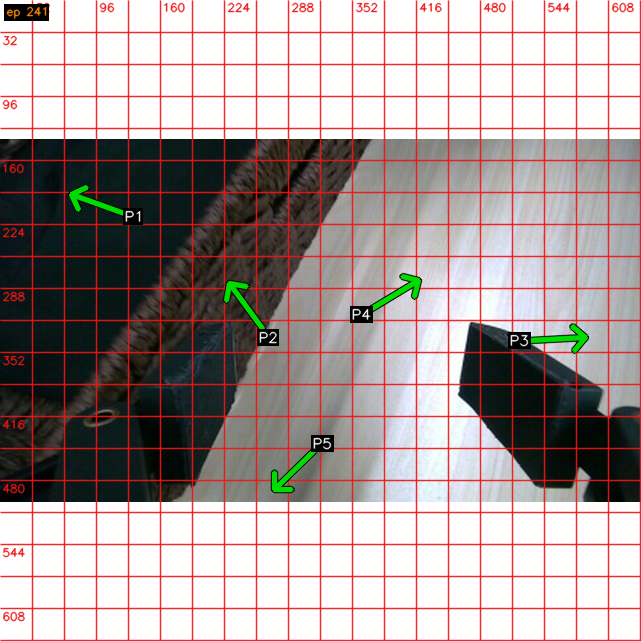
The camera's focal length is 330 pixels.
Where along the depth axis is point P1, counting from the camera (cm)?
20.8 cm
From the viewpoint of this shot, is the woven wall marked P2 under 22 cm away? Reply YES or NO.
YES
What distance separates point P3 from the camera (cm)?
21.6 cm
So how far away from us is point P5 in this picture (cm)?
18.7 cm
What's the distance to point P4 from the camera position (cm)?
23.8 cm
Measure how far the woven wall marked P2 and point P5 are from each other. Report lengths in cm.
12.2 cm
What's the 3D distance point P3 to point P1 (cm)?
34.8 cm
